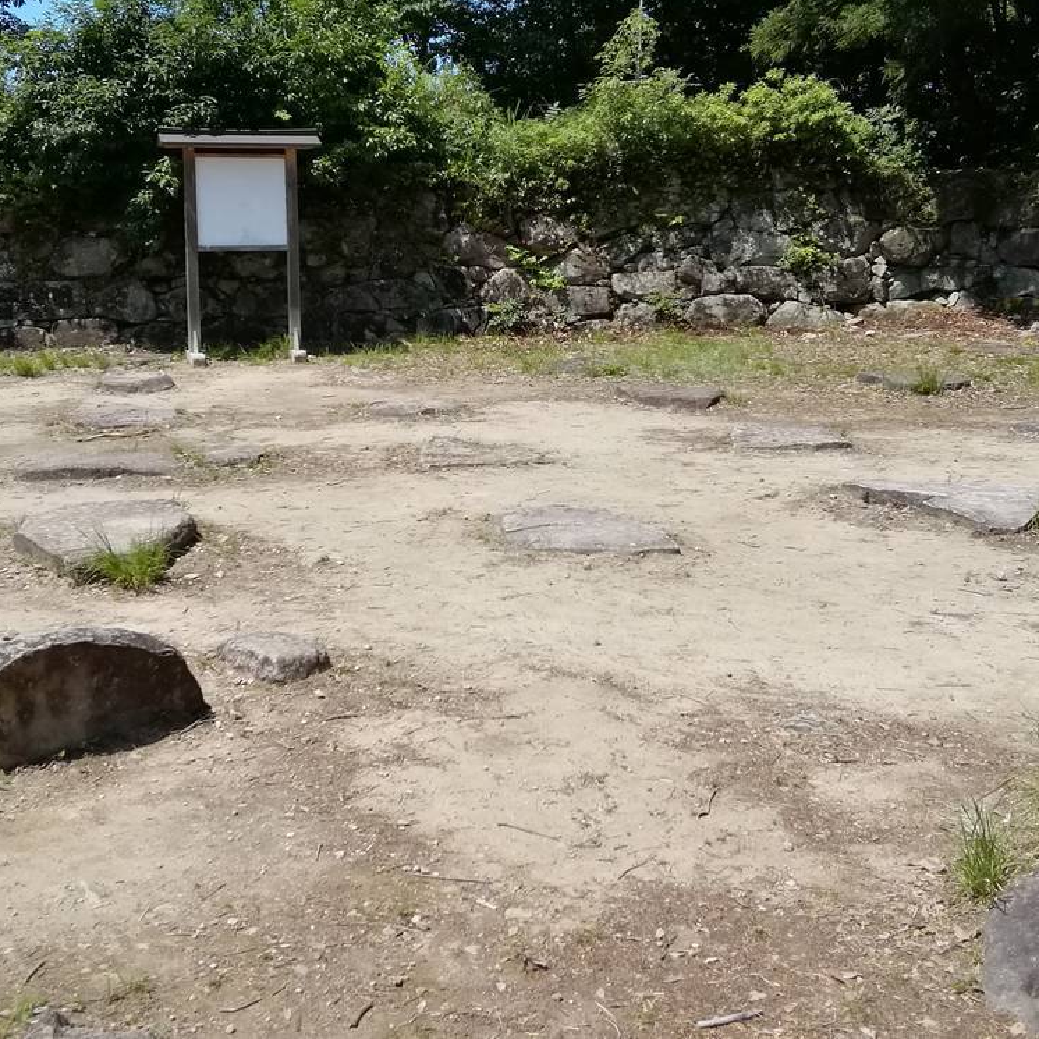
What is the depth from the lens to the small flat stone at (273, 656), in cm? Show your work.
Edge pixels: (216, 655), (331, 662)
Real size parallel to the image plane ≈ 37.2 cm
Apparent size = √((331 − 216)² + (662 − 655)²) = 115 px
Focal length ≈ 1260 px
Distance = focal length × real size / apparent size = 1260 × 37.2 / 115 = 407.6 cm
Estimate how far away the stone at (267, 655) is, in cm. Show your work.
Edge pixels: (216, 658), (330, 659)
Real size parallel to the image plane ≈ 36.8 cm
Apparent size = √((330 − 216)² + (659 − 658)²) = 114 px
Distance = focal length × real size / apparent size = 1260 × 36.8 / 114 = 406.7 cm
